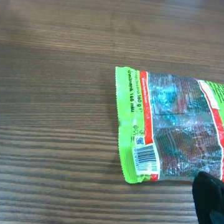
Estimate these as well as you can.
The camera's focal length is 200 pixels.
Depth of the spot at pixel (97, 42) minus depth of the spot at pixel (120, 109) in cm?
6.5 cm
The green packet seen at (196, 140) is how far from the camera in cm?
21.5 cm
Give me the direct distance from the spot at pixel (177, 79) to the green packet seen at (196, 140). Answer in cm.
7.9 cm
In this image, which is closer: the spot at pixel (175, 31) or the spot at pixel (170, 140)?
The spot at pixel (170, 140)
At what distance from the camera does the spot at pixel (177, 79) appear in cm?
25.6 cm
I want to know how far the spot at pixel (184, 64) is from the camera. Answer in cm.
31.5 cm
